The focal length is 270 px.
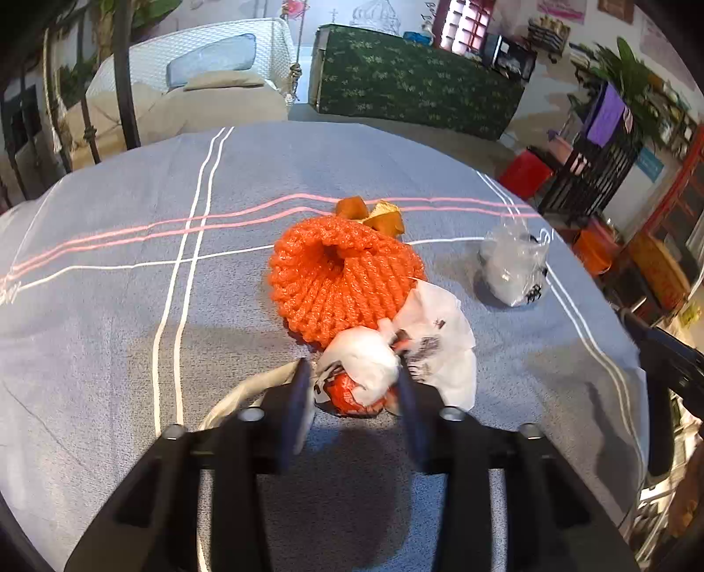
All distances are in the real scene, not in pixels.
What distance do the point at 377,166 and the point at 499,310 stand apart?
0.197 m

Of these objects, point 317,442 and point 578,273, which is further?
point 578,273

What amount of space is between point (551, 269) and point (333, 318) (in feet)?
0.775

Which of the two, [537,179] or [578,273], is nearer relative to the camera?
[578,273]

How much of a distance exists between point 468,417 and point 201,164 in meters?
0.319

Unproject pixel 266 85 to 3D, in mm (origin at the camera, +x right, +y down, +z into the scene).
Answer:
(-413, -1000, 953)

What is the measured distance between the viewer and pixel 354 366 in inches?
4.67

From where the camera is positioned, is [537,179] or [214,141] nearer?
[214,141]

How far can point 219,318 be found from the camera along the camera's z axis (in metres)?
0.148

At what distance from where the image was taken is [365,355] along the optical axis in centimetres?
11.9

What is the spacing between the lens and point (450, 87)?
1643 millimetres

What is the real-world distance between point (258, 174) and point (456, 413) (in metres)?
0.255

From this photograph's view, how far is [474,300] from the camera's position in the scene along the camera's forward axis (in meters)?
0.187

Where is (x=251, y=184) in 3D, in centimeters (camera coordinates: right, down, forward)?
(-9.4, -10.4, 22.5)

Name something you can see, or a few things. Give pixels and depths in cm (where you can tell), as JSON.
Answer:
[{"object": "net", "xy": [339, 282]}, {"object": "wrapper wad", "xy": [368, 374], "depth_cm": 11.7}]

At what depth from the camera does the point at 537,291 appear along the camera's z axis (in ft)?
0.599

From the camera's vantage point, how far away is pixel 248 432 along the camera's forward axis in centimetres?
6.8

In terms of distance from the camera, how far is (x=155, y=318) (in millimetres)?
139
